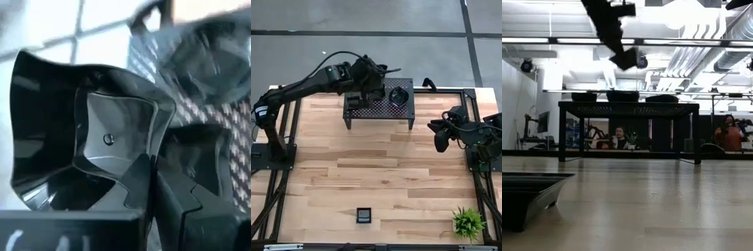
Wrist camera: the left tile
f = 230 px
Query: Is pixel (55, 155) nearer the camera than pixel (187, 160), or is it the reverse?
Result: Pixel (55, 155) is nearer the lens.
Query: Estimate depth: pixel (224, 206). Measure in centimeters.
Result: That's 6.1 centimetres.
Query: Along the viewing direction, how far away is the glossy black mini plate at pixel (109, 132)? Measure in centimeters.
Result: Around 13.7 centimetres.
